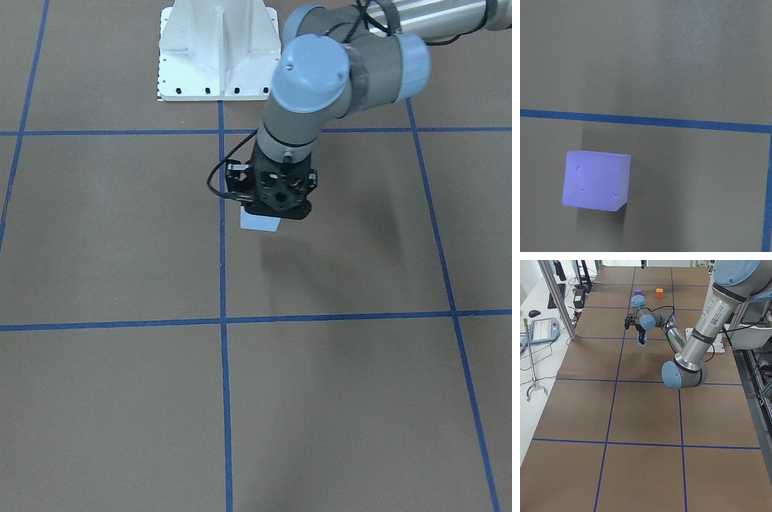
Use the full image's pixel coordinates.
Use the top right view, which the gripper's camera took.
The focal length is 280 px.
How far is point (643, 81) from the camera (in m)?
0.358
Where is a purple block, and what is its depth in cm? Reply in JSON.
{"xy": [595, 181], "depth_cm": 30.2}
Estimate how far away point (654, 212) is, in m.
0.353
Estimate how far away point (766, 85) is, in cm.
33.8
